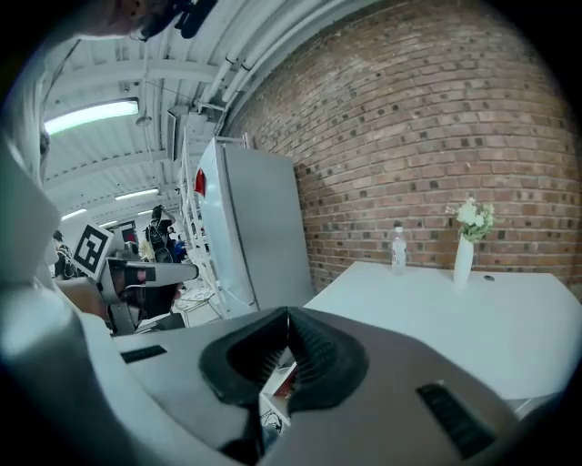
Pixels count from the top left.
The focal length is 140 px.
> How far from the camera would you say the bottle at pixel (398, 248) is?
51.5 centimeters
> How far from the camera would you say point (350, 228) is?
78.5 centimeters
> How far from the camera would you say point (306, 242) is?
105.6 centimeters
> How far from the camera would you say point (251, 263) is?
67.0 centimeters
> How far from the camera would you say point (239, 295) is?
70.4 centimeters
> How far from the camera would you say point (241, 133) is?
131.3 centimeters
